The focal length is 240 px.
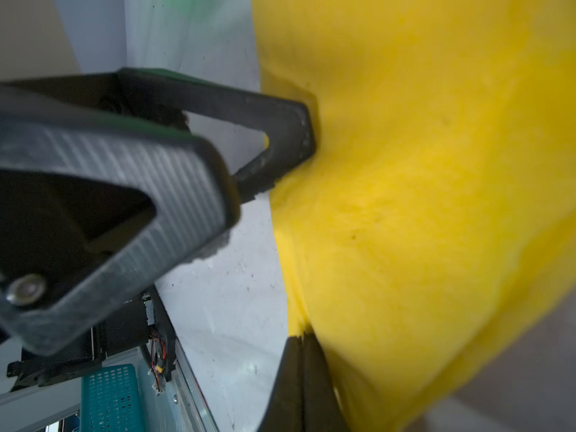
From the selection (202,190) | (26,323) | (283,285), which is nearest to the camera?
(202,190)

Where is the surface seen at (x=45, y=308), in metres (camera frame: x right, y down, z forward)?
(-0.060, 0.022, 0.064)

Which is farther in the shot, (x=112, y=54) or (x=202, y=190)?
(x=112, y=54)

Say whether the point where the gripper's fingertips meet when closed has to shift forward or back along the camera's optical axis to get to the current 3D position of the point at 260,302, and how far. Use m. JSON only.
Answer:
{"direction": "forward", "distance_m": 0.039}

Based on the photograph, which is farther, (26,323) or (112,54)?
(112,54)

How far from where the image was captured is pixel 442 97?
44 mm

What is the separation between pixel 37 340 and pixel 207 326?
0.493 feet

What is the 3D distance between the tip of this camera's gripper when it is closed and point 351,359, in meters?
0.024

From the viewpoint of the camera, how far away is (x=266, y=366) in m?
0.135

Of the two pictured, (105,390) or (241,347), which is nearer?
(241,347)

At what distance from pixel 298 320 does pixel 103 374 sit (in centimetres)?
79.9

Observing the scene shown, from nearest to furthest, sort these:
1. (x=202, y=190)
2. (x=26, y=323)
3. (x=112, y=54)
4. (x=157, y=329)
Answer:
(x=202, y=190) → (x=26, y=323) → (x=157, y=329) → (x=112, y=54)

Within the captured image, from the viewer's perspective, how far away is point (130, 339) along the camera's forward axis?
353 millimetres

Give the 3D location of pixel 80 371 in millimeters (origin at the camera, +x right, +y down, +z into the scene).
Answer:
(-251, 176, 311)

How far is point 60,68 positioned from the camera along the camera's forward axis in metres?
0.098

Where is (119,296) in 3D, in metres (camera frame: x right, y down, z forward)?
(-0.039, 0.017, 0.059)

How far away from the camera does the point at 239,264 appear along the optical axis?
0.151m

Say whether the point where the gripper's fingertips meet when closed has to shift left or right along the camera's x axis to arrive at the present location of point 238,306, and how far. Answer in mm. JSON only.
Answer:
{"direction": "left", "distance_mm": 35}

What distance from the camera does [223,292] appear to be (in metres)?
0.176

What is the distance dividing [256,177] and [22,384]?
15.29 inches

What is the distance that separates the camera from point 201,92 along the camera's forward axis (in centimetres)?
8.0

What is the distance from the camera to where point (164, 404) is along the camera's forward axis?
389 millimetres

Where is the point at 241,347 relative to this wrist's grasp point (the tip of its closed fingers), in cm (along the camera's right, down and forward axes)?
(-3.3, 3.0, 6.2)

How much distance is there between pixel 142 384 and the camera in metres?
0.609

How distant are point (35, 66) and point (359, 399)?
155 millimetres

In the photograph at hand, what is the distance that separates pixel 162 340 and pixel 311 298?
12.71 inches
